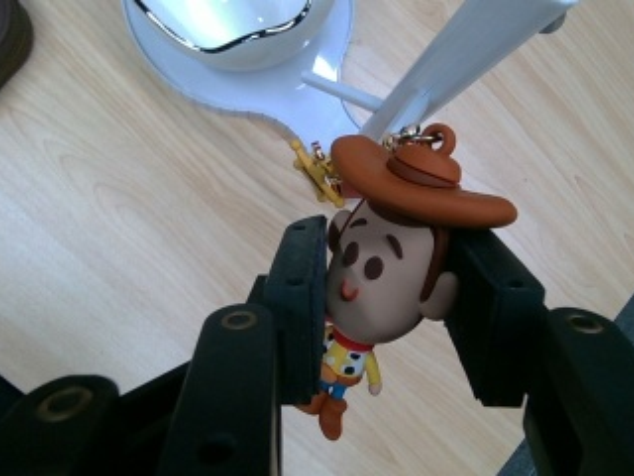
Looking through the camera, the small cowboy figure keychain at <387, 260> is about 94 millimetres away.
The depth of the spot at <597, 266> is 379 millimetres.
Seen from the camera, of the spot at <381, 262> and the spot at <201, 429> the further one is the spot at <381, 262>.
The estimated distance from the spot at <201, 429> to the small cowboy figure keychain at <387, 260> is 54 millimetres.
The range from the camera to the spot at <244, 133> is 337 millimetres.
